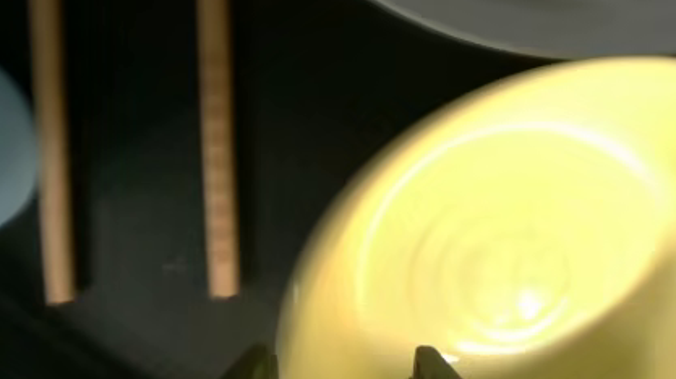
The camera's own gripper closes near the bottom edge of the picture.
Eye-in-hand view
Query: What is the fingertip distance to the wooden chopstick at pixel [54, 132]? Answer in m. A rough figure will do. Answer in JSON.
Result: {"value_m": 0.12}
